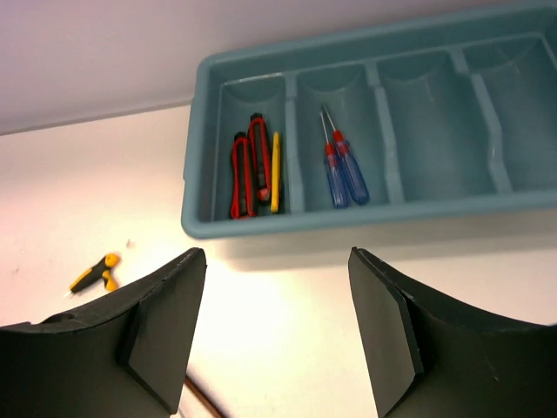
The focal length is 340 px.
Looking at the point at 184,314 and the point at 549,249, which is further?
the point at 549,249

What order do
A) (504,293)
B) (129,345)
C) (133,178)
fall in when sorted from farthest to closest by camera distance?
1. (133,178)
2. (504,293)
3. (129,345)

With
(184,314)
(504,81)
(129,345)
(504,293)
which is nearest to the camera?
(129,345)

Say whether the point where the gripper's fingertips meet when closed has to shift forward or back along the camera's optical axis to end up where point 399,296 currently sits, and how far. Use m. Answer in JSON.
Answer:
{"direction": "back", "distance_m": 0.060}

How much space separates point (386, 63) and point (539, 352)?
0.540 metres

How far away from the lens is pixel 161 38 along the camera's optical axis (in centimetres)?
52.4

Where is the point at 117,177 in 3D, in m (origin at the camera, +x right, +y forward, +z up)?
(-0.267, 0.576, 0.051)

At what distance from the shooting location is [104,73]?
57.9 centimetres

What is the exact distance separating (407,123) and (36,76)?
0.615 metres

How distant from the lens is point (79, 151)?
61.9 cm

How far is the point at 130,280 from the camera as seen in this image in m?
0.487

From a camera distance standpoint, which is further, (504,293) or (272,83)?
(272,83)

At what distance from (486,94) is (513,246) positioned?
0.188m

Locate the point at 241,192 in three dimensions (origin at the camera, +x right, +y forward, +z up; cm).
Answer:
(-4.7, 47.9, 2.0)

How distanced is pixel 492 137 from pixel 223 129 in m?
0.358

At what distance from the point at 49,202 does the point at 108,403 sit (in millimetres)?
621

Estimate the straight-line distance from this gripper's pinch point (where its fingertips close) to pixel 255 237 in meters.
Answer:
0.332

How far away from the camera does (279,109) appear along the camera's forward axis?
0.554m

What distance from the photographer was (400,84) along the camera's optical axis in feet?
1.731

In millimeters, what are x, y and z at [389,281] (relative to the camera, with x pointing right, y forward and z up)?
(33, 100, -22)

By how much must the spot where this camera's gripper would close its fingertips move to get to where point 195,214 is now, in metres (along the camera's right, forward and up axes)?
(-0.096, 0.261, 0.012)

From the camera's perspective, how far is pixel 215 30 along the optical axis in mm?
517

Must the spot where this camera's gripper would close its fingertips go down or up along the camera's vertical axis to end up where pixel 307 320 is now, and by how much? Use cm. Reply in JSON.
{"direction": "down", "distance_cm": 11.7}

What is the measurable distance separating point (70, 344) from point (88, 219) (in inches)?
22.07

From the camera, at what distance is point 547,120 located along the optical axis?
0.439 meters

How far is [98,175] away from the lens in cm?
58.5

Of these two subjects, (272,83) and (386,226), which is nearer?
(386,226)
